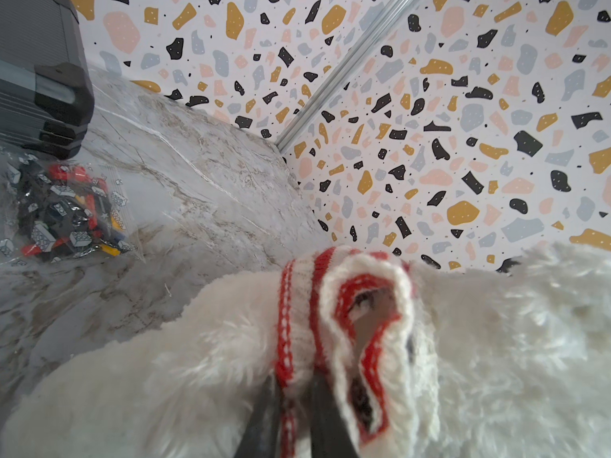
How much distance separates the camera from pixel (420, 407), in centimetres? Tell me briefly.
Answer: From the viewpoint of this photo, pixel (420, 407) is 8.6 centimetres away.
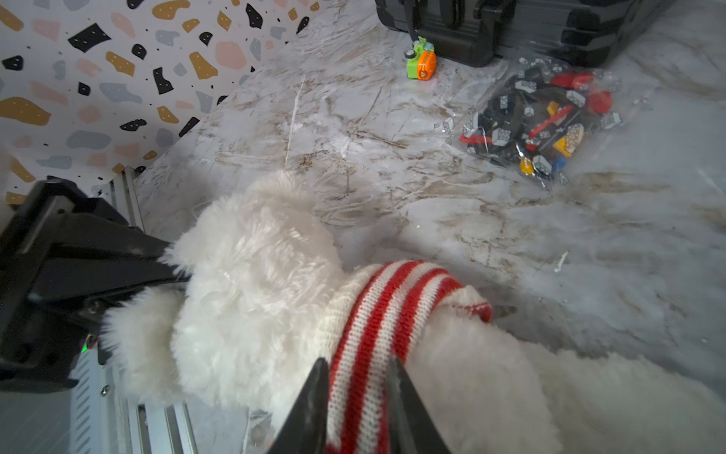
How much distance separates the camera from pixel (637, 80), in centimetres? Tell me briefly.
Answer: From the viewpoint of this photo, pixel (637, 80) is 23.5 centimetres away.
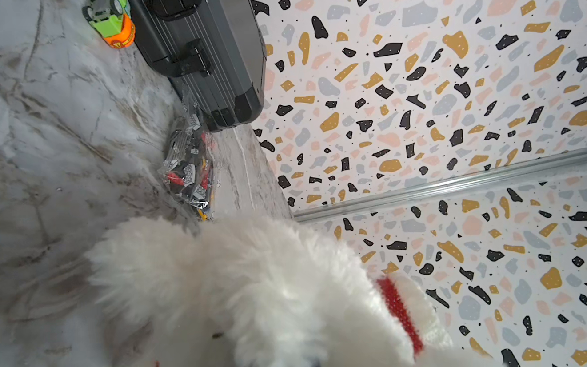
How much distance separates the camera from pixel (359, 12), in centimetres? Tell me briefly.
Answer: From the viewpoint of this photo, pixel (359, 12) is 58.3 centimetres away.
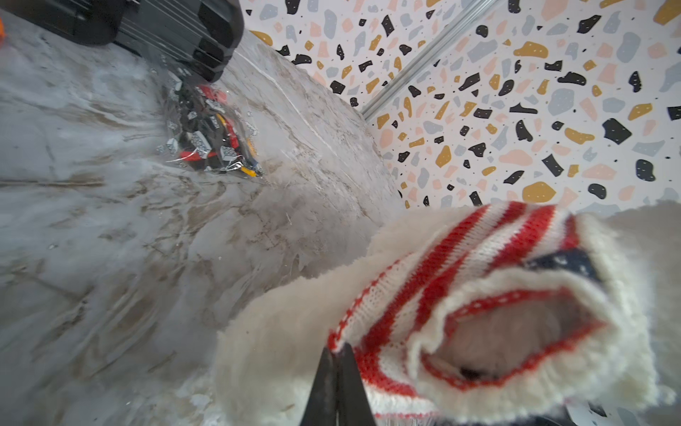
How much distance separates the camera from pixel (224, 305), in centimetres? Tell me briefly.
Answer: From the viewpoint of this photo, pixel (224, 305) is 20.9 centimetres away.
